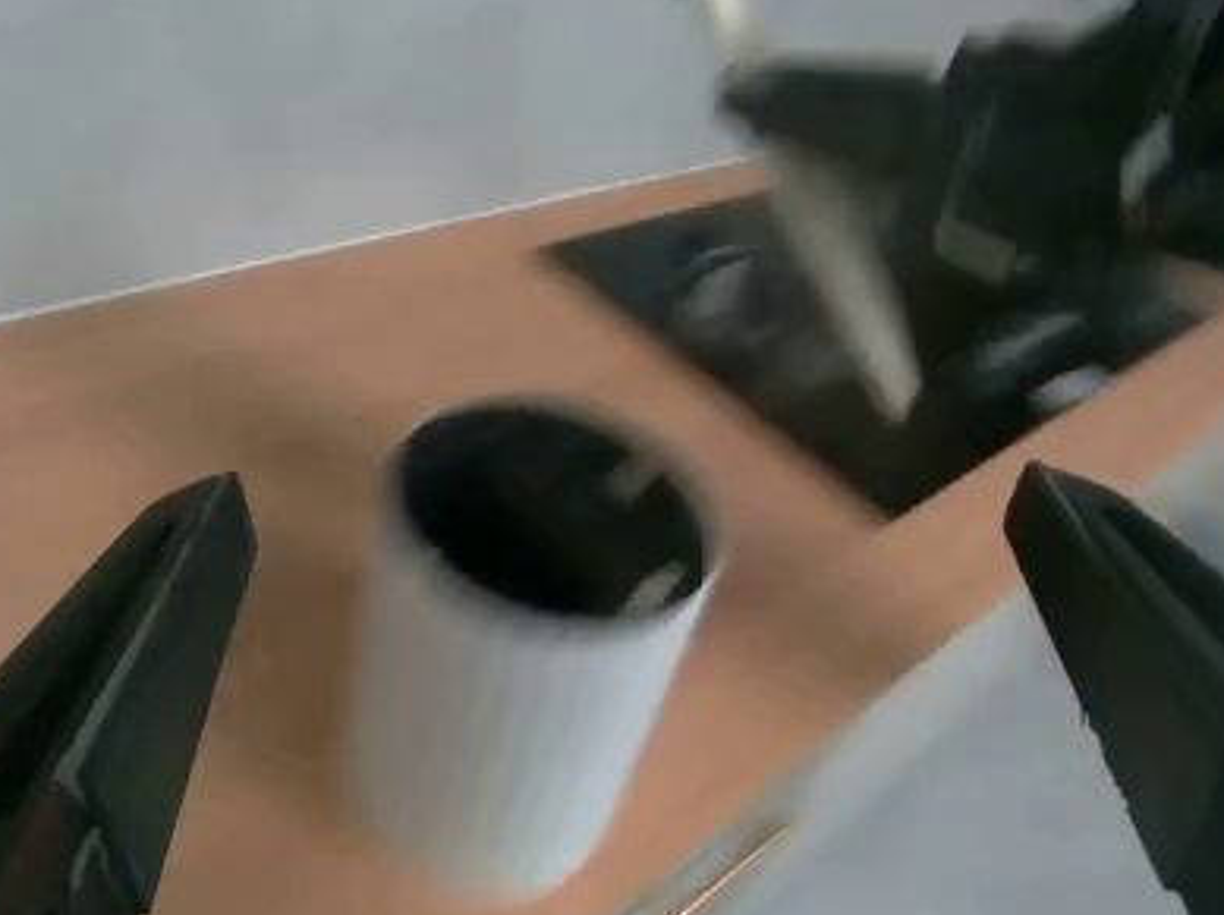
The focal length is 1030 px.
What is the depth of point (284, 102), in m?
0.75
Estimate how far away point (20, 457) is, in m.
0.62
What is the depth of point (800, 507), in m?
0.76
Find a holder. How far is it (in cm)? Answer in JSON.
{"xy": [511, 677], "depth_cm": 37.5}
